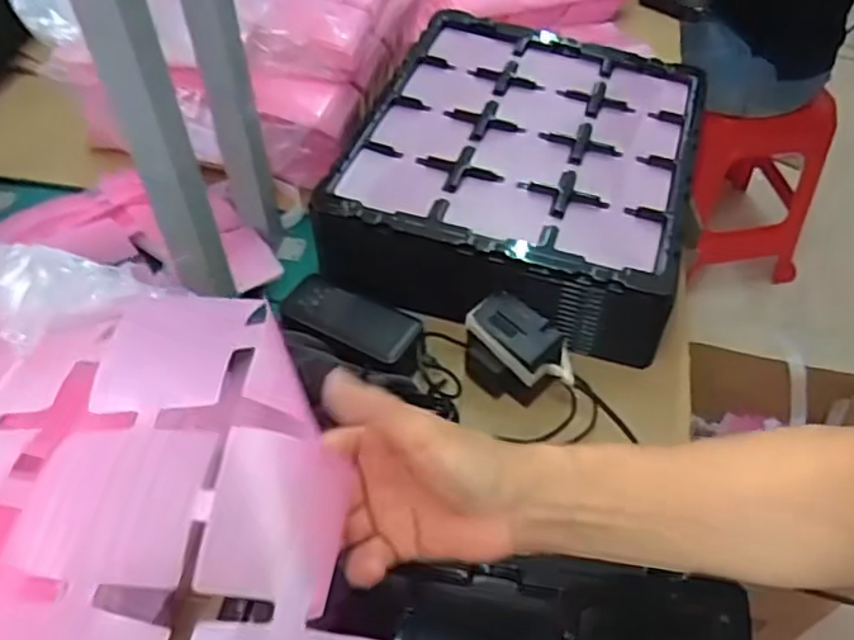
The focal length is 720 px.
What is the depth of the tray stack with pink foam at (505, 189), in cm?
77.7
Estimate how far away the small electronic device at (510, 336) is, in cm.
63.3
